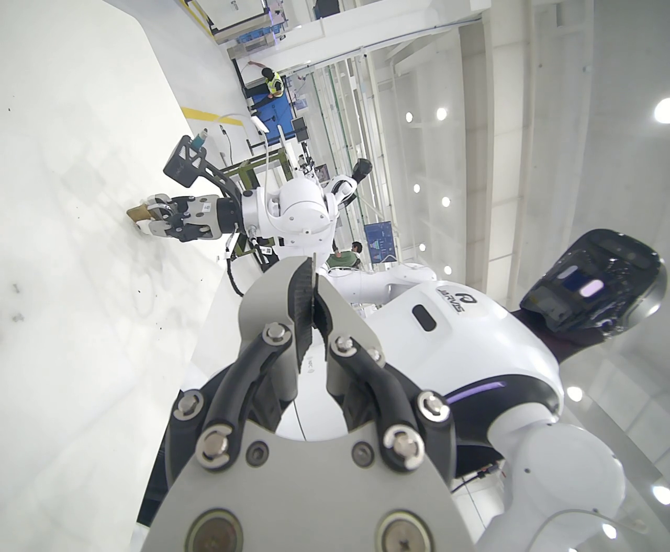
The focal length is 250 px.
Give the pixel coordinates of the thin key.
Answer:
(314,273)

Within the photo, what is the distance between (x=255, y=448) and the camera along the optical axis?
6.0cm

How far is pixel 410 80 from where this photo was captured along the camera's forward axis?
14.897 feet

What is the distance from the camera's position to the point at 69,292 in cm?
25.0

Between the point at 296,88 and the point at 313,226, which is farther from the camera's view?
the point at 296,88

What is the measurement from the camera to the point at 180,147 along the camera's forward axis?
0.959 feet

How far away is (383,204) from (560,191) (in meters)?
3.274

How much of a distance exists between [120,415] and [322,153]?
6.233 m

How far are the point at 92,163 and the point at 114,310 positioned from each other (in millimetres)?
209

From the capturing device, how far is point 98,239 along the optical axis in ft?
1.006

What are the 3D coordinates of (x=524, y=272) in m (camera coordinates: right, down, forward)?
(3.387, -0.102, 3.958)

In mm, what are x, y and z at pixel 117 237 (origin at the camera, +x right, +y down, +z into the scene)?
(-279, -58, 338)

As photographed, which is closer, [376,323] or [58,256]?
[58,256]

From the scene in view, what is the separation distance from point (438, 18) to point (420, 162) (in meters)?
2.295

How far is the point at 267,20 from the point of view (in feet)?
12.863

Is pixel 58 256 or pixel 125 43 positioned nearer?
pixel 58 256

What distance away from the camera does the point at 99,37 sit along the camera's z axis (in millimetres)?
378

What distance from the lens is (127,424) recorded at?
270 millimetres
